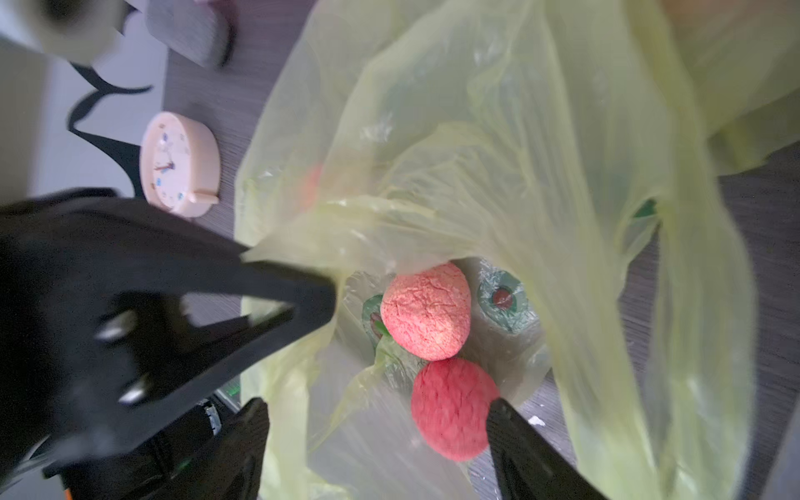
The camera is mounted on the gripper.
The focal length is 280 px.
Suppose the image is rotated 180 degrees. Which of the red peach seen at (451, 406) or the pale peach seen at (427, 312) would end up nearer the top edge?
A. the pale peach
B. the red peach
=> B.
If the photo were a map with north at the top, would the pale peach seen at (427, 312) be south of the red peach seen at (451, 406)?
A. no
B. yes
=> A.
